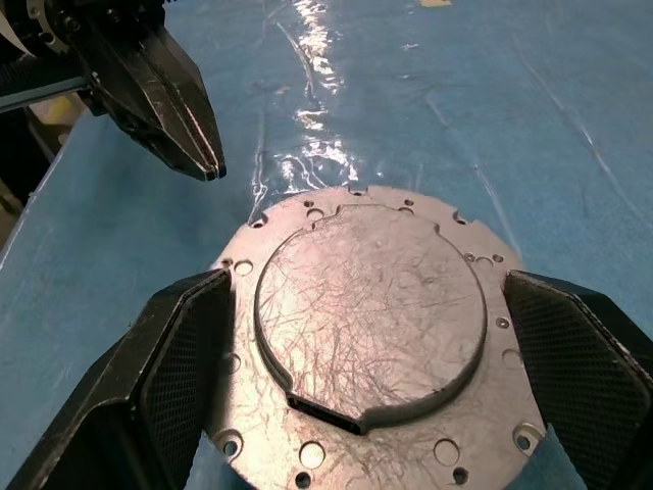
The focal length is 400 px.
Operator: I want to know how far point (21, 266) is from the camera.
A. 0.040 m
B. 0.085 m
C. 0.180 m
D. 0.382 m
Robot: C. 0.180 m
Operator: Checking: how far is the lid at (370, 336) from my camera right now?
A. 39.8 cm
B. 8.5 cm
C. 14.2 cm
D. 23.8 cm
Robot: B. 8.5 cm
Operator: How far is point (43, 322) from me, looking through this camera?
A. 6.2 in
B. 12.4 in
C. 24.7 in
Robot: A. 6.2 in
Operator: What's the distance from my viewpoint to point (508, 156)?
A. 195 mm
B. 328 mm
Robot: A. 195 mm
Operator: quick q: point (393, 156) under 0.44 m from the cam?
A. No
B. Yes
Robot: B. Yes
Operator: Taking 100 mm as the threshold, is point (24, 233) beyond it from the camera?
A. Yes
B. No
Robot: A. Yes
